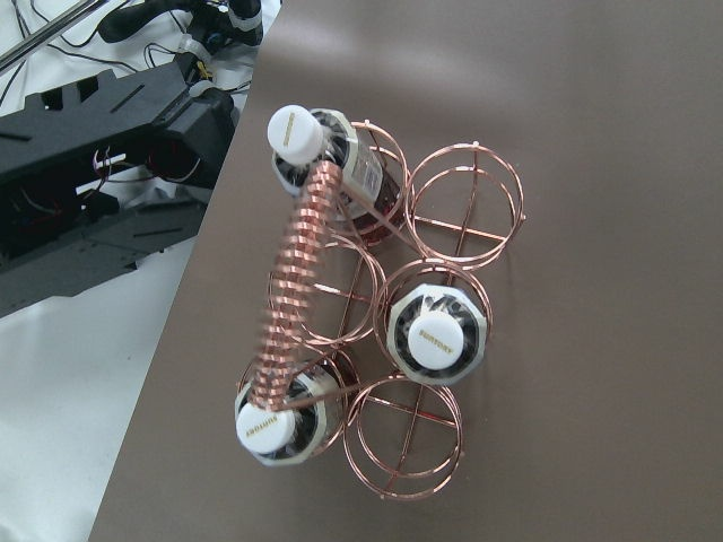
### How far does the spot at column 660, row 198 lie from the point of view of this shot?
18.5 inches

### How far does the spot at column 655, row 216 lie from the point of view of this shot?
18.5 inches

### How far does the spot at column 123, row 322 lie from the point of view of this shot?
26.0 inches

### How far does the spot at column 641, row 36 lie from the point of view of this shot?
19.2 inches

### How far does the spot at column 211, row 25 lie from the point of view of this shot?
25.4 inches

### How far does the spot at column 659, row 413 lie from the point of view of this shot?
17.8 inches

